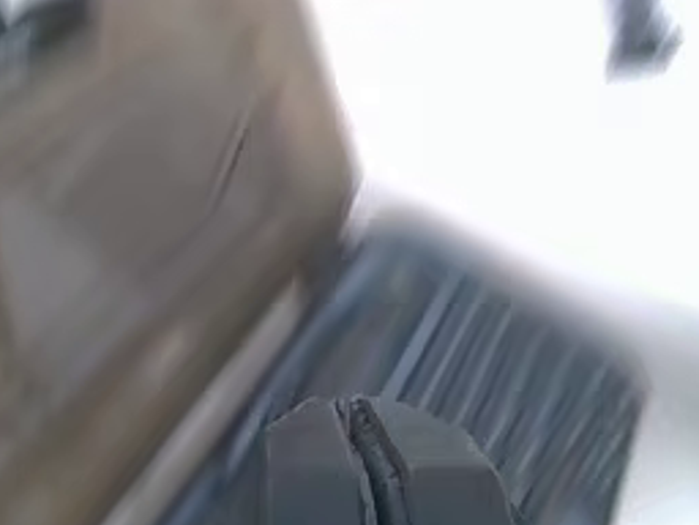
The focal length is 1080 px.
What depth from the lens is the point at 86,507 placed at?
0.21 m

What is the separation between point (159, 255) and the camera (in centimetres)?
27.6

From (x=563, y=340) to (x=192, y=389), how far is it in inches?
4.56

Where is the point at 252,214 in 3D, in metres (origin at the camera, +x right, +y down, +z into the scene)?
(-0.027, -0.013, 0.302)

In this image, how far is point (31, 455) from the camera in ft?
0.71

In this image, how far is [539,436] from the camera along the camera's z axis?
0.27 metres

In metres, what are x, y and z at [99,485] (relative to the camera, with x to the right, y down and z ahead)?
(-0.052, 0.046, 0.219)

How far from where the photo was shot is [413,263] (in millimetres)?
310

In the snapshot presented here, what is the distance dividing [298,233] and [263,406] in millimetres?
72

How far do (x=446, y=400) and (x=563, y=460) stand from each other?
32 mm

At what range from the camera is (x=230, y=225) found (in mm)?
296

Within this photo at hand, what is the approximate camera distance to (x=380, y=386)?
0.26 metres

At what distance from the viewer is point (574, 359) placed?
30.5 cm

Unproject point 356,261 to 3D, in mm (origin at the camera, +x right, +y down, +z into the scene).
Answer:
(1, 0, 302)

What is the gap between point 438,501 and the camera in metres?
0.07

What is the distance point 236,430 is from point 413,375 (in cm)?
5.3

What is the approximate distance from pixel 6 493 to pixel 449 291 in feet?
0.46
